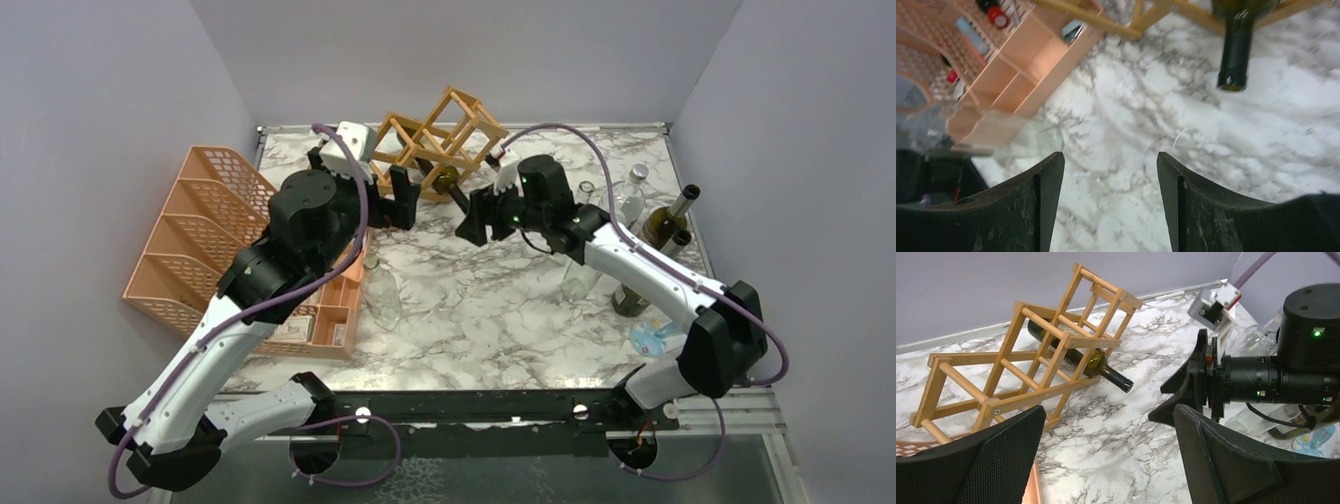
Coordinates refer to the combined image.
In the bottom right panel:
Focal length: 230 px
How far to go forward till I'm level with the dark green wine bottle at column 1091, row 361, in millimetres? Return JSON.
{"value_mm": 283}
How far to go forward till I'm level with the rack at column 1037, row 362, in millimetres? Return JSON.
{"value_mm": 282}
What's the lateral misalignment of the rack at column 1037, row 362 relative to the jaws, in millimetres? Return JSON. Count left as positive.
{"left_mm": 177}
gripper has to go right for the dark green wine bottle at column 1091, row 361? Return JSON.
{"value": false}
